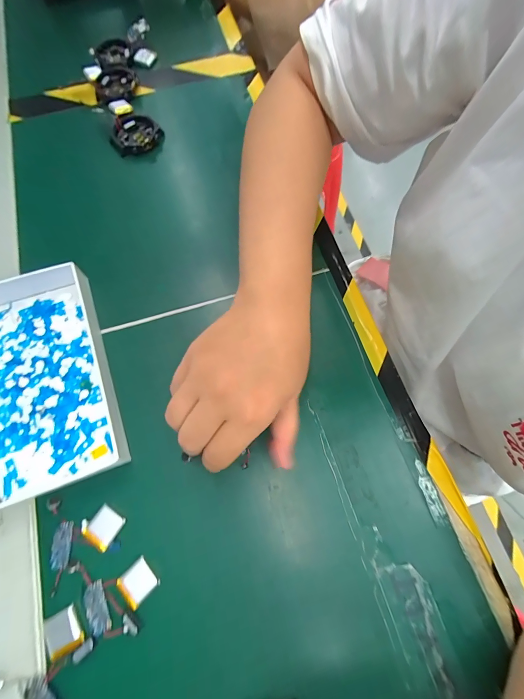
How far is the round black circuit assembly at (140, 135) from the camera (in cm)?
33.9
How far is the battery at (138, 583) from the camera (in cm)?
20.7
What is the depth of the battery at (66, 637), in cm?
19.9
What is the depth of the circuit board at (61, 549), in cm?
21.7
